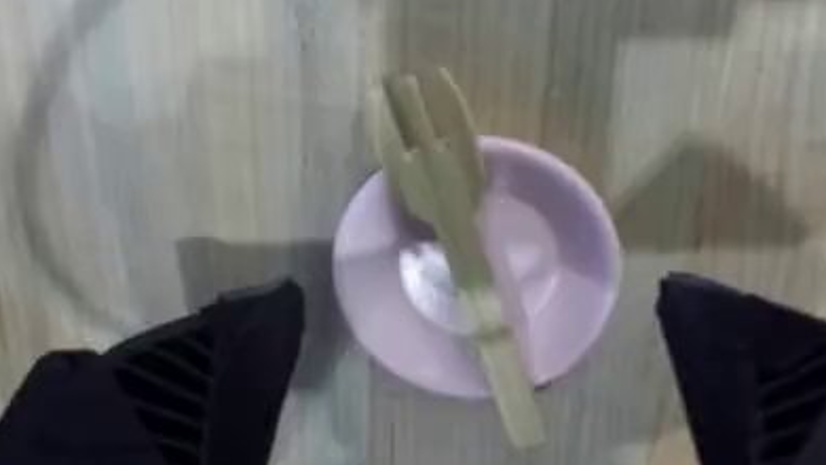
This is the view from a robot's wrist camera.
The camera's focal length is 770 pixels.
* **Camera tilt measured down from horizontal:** 67°
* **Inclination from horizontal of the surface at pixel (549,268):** 8°
